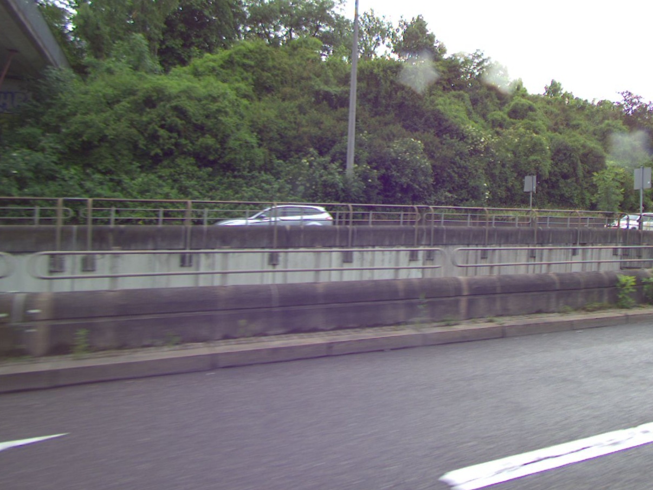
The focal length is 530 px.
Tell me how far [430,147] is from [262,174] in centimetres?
990

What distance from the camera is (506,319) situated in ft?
24.4

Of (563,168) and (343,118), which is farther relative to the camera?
(563,168)

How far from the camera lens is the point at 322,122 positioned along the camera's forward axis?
2708 cm

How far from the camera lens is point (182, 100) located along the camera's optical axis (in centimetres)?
2382

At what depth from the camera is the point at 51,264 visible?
45.5 ft

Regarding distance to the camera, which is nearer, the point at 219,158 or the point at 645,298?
the point at 645,298

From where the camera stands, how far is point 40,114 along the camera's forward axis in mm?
22845

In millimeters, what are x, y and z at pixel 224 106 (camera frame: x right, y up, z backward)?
(-4559, 6011, -24403)

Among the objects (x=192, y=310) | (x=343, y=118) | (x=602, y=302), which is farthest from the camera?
(x=343, y=118)

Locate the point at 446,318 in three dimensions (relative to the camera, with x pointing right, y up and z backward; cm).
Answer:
(168, -99, -733)

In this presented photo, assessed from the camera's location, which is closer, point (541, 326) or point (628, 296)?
point (541, 326)

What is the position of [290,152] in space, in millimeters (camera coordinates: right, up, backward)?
(-1735, 4415, -26448)

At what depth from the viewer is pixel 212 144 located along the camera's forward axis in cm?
2448

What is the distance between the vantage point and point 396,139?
89.8 feet

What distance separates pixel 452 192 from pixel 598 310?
863 inches

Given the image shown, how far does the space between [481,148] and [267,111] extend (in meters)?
13.0

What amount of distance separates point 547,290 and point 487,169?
23.8 meters

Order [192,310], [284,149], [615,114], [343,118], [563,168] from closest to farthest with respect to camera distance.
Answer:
[192,310] → [284,149] → [343,118] → [563,168] → [615,114]

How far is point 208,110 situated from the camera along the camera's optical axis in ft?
80.7

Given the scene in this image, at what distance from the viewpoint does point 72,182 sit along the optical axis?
21.1 m

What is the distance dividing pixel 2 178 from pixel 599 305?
66.5 feet

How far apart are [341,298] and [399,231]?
10847 mm
